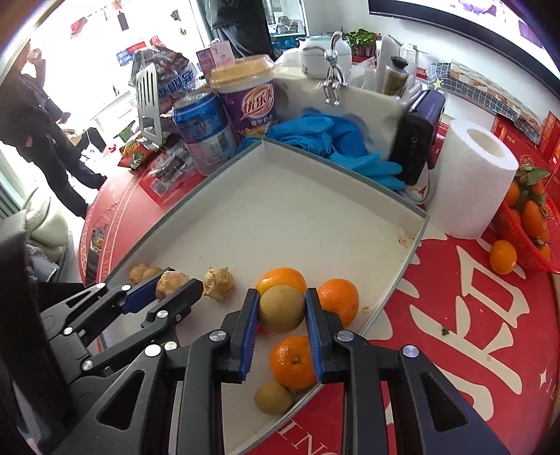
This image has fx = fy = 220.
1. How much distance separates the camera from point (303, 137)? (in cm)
The depth of point (303, 137) is 22.4 centimetres.
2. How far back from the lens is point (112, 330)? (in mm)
Point (112, 330) has a depth from the camera of 173 millimetres.
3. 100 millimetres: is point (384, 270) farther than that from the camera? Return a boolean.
True
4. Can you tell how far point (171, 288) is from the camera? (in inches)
The distance between the lens and point (171, 288) is 5.6 inches.
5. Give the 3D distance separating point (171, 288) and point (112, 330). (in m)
Point (171, 288) and point (112, 330) are 0.134 metres apart.
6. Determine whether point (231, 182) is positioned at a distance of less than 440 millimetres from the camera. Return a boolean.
True
